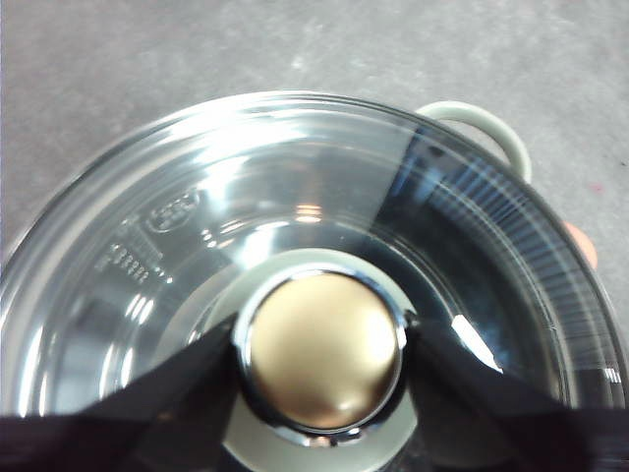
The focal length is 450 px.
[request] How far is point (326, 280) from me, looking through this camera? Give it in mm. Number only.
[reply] 112
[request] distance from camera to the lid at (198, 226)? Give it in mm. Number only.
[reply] 224
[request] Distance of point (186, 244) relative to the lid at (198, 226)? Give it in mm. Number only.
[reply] 11
